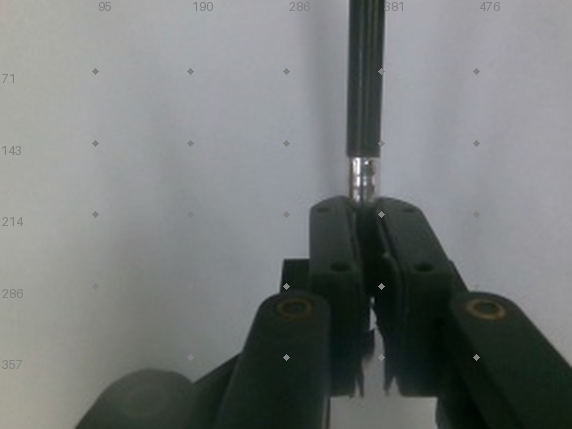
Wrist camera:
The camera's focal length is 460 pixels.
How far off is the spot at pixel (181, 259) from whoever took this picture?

0.145 m

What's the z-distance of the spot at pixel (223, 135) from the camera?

0.149 m

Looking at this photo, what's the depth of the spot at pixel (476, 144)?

0.135 m

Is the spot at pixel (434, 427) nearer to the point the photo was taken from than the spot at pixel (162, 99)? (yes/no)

yes

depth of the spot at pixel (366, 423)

0.129 m

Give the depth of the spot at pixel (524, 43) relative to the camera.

0.137 m

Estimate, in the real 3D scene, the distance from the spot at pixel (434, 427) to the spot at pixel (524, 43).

0.119 m

